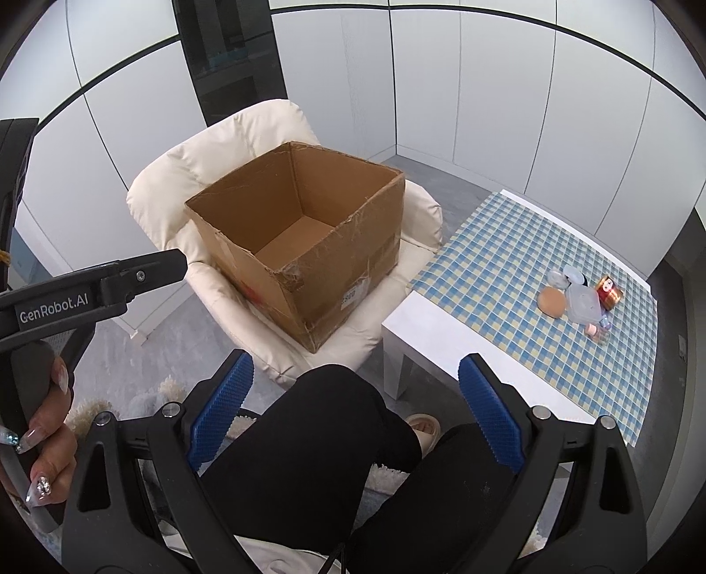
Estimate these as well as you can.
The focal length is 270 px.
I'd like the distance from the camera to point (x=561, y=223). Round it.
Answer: 57 centimeters
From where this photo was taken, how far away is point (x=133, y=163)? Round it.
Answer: 64 centimeters
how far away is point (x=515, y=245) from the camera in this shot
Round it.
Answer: 53 centimeters
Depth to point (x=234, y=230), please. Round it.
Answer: 55 centimeters
